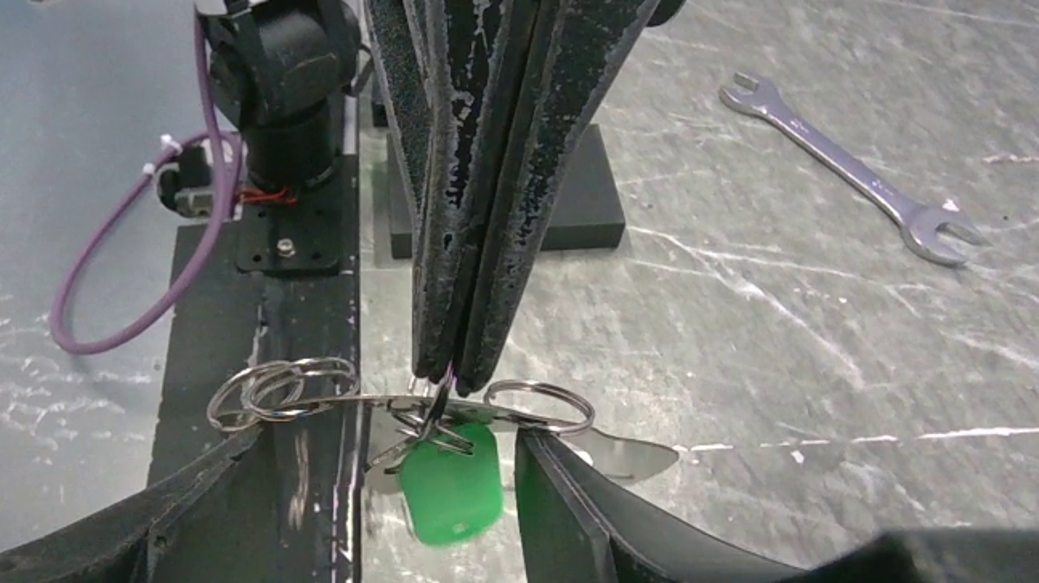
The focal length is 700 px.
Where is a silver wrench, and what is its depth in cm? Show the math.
Pixel: (752, 98)
Opposite edges: (725, 87), (938, 233)
Span in pixels = √((938 − 725)² + (233 − 87)²) = 258 px
Actual span ≈ 19.5 cm
Depth = focal length × actual span / span in pixels = 700 × 19.5 / 258 = 52.9 cm
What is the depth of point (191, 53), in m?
0.602
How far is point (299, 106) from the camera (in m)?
0.426
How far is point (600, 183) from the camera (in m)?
0.486
